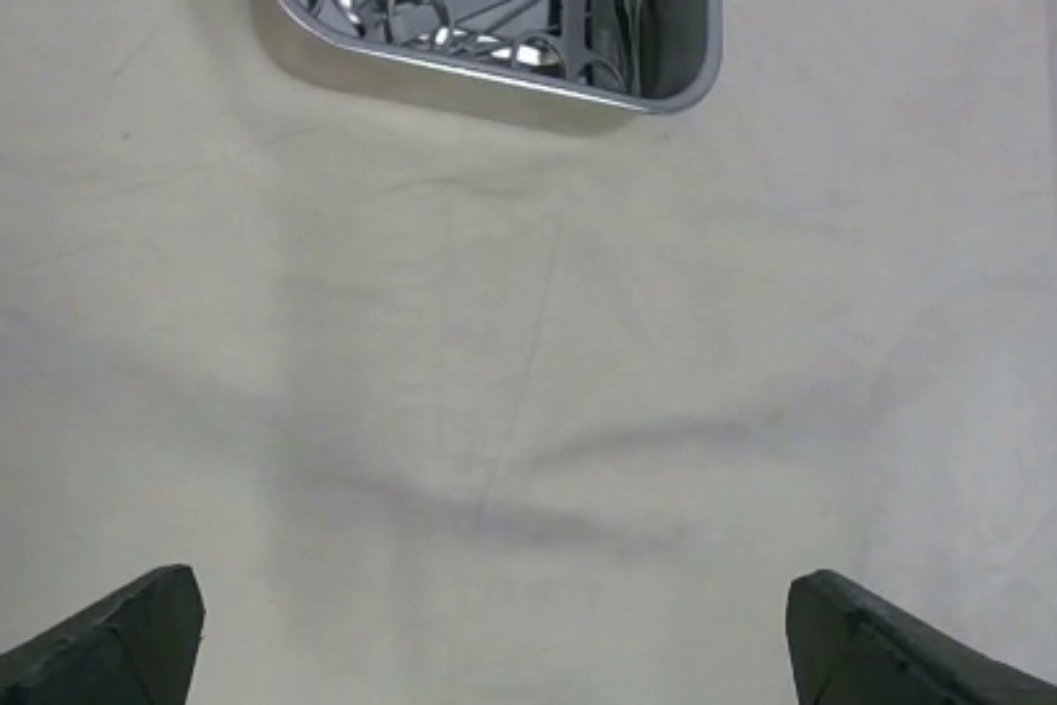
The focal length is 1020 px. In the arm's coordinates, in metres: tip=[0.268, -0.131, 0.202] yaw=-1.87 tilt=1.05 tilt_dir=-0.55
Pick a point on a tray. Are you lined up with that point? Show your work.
Tray: pixel (507, 16)
Spot straight below the gripper: (271, 596)
Offset right in the image ≈ 0.076 m
Offset up in the image ≈ 0.207 m
Image right, in the arm's axes = (cos(yaw), sin(yaw)) = (cos(-1.87), sin(-1.87)) = (-0.295, -0.956)
Image up, in the arm's axes = (-sin(yaw), cos(yaw)) = (0.956, -0.295)
Move = offset right × image right + offset up × image up = 0.076 × (-0.295, -0.956) + 0.207 × (0.956, -0.295) = (0.175, -0.134) m
Target = tip + move = (0.268, -0.131) + (0.175, -0.134) = (0.443, -0.265) m
Length of the move = √(0.175² + (-0.134)²) = 0.220 m
Lined up (within 0.02 m)? 0.220 ≥ 0.02, so no
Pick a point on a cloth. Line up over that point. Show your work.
Cloth: pixel (426, 416)
Spot straight below the gripper: (271, 596)
Offset right in the image ≈ 0.049 m
Offset up in the image ≈ 0.060 m
Image right, in the arm's axes = (cos(yaw), sin(yaw)) = (cos(-1.87), sin(-1.87)) = (-0.295, -0.956)
Image up, in the arm's axes = (-sin(yaw), cos(yaw)) = (0.956, -0.295)
Move = offset right × image right + offset up × image up = 0.049 × (-0.295, -0.956) + 0.060 × (0.956, -0.295) = (0.043, -0.065) m
Target = tip + move = (0.268, -0.131) + (0.043, -0.065) = (0.311, -0.196) m
Length of the move = √(0.043² + (-0.065)²) = 0.078 m
Lined up already (within 0.02 m)? 0.078 ≥ 0.02, so no
